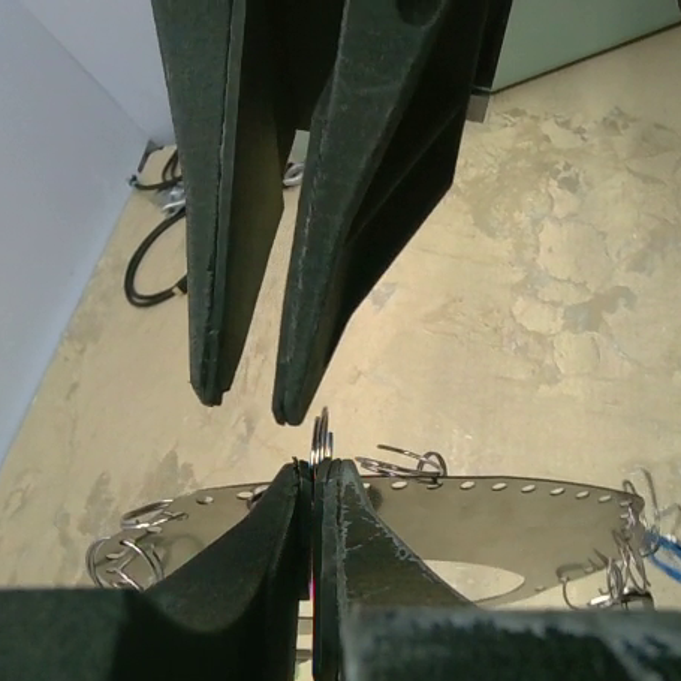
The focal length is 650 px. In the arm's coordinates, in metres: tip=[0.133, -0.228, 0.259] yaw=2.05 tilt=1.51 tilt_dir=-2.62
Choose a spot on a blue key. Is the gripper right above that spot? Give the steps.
Blue key: at (674, 562)
Going straight down, the gripper lands at: (321, 470)
Offset right in the image ≈ 0.050 m
Offset up in the image ≈ 0.048 m (as if seen from straight overhead; perspective puts the point's pixel below the landing spot)
Image right, in the arm's axes = (cos(yaw), sin(yaw)) = (cos(2.05), sin(2.05)) = (-0.461, 0.887)
Image up, in the arm's axes = (-sin(yaw), cos(yaw)) = (-0.887, -0.461)
Move = offset right * image right + offset up * image up = 0.050 * (-0.461, 0.887) + 0.048 * (-0.887, -0.461) = (-0.066, 0.022) m
New position = tip + move = (0.133, -0.228) + (-0.066, 0.022) = (0.067, -0.206) m
Length of the move = sqrt((-0.066)^2 + 0.022^2) = 0.070 m
Lined up (within 0.02 m)? 0.070 >= 0.02, so no
